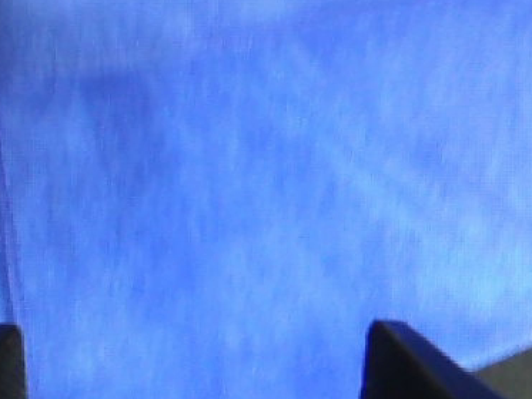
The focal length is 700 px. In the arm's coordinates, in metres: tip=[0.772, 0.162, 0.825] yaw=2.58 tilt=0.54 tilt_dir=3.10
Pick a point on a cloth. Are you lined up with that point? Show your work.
Cloth: pixel (231, 120)
Spot straight below the gripper: (41, 268)
Offset right in the picture ≈ 0.061 m
Offset up in the picture ≈ 0.043 m
Picture right, in the arm's axes = (cos(yaw), sin(yaw)) = (cos(2.58), sin(2.58)) = (-0.846, 0.533)
Picture up, in the arm's axes = (-sin(yaw), cos(yaw)) = (-0.533, -0.846)
Move = offset right · picture right + offset up · picture up = 0.061 · (-0.846, 0.533) + 0.043 · (-0.533, -0.846) = (-0.075, -0.004) m
Goal = tip + move = (0.772, 0.162) + (-0.075, -0.004) = (0.697, 0.158) m
Length of the move = √((-0.075)² + (-0.004)²) = 0.075 m
Lined up (within 0.02 m)? 0.075 ≥ 0.02, so no
